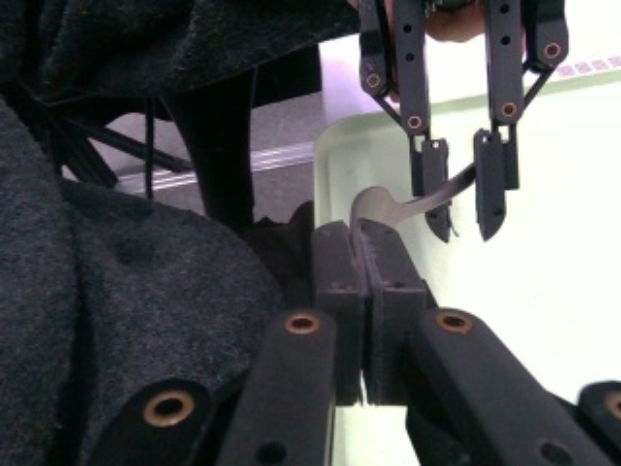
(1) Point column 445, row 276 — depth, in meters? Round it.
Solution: 0.24 meters or so.
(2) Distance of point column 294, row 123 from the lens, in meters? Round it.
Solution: Roughly 1.57 meters.
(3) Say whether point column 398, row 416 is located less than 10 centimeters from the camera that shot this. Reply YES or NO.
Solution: NO
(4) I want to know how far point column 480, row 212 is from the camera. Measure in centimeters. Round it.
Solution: 17 centimeters or so.
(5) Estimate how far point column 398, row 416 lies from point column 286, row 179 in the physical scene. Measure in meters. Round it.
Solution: About 1.23 meters, straight-line.
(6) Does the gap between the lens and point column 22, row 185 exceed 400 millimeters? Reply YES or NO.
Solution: NO
